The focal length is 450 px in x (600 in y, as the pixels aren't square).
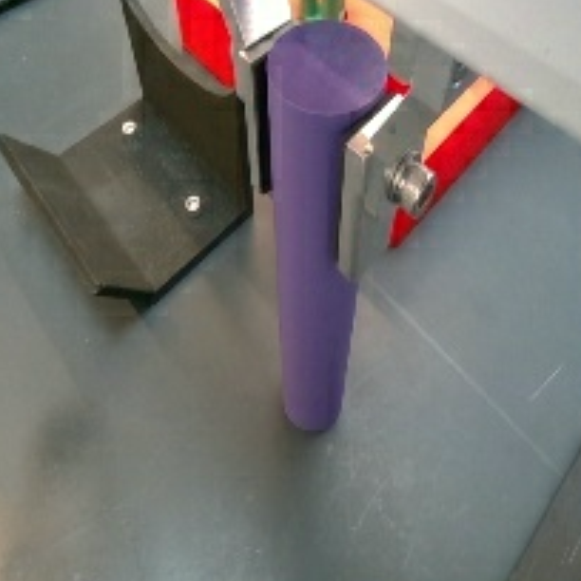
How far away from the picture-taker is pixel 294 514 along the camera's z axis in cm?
21.2

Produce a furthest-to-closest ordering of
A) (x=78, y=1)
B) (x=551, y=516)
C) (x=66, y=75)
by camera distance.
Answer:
(x=78, y=1), (x=66, y=75), (x=551, y=516)

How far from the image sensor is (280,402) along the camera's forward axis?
9.30 inches

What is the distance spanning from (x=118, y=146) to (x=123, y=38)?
0.11 meters

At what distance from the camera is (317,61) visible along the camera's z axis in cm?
13.0

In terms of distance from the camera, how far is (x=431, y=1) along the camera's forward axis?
0.07 metres

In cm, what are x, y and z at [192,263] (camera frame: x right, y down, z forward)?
(-6.0, -1.2, 27.2)

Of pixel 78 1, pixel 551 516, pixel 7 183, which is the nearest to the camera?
pixel 551 516

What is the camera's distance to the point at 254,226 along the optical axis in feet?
0.95

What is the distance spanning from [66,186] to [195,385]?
0.437 feet

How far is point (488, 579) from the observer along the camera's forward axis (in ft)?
0.65

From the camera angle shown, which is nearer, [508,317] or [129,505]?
[129,505]

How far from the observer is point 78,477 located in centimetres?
22.0

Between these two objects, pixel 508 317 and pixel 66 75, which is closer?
pixel 508 317

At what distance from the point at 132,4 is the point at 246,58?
0.19m

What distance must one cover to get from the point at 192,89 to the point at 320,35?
152 mm

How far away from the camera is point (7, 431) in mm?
230

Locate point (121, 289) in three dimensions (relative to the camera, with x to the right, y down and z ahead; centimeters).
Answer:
(-9.0, -0.1, 23.7)

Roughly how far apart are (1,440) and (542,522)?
10.51 inches

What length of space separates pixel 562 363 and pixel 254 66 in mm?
215

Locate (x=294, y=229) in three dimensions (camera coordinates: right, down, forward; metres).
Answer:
(0.002, -0.016, 0.150)

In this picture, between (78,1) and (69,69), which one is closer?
(69,69)

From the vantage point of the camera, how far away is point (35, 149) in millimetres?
290
